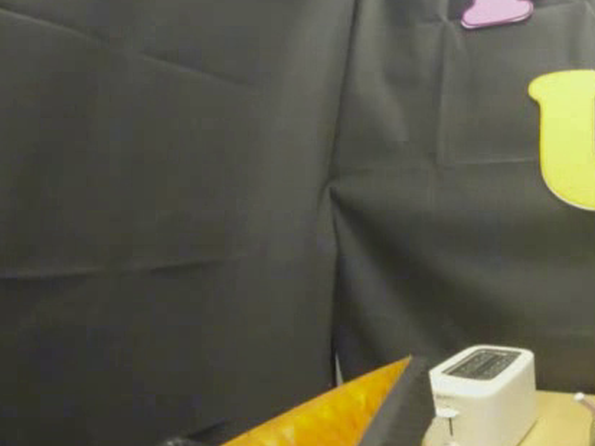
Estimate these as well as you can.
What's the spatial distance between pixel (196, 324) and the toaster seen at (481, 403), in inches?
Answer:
22.1 inches
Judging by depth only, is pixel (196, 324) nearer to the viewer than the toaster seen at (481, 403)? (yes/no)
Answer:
no
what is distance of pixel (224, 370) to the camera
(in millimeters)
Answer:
934 millimeters
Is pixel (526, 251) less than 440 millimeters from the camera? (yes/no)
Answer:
no
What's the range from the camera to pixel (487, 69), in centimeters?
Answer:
93.2 centimeters
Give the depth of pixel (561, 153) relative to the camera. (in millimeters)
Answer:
797 millimeters
